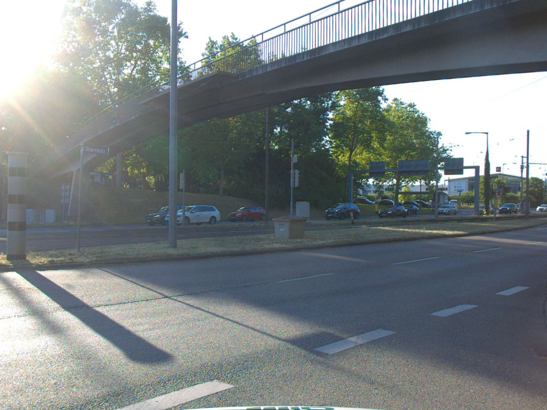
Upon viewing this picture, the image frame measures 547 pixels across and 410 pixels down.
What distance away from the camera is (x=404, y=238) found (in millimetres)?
24122

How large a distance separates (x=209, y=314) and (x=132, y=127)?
30.7 meters

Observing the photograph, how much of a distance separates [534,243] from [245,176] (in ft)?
155

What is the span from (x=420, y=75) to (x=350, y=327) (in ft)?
37.8

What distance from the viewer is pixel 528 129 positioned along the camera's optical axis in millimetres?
52464

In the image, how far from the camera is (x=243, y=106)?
27074mm

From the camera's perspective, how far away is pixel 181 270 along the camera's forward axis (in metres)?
12.5

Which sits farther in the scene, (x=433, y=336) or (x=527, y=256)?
(x=527, y=256)

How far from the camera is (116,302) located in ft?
27.9

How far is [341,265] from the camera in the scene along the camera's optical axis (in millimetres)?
14163

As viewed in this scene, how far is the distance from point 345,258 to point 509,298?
639cm

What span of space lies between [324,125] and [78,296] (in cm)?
6798

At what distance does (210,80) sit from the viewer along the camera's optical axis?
23.2m

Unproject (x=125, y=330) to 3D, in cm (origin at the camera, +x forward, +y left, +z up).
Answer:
(667, 180, -146)

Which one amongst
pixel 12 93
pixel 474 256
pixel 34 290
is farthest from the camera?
pixel 12 93

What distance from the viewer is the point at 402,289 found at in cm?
1061

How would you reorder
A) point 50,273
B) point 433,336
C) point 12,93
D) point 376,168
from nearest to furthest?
point 433,336 → point 50,273 → point 12,93 → point 376,168

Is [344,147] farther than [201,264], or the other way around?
[344,147]

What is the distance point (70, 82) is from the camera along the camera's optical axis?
50.9 meters

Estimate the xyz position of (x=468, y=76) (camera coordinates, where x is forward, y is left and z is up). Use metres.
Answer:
(16.39, -5.75, 3.61)

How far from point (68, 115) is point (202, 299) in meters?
55.0

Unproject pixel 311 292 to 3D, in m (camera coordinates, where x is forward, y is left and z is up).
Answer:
(9.99, -0.68, -1.50)

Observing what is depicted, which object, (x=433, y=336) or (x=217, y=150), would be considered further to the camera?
(x=217, y=150)
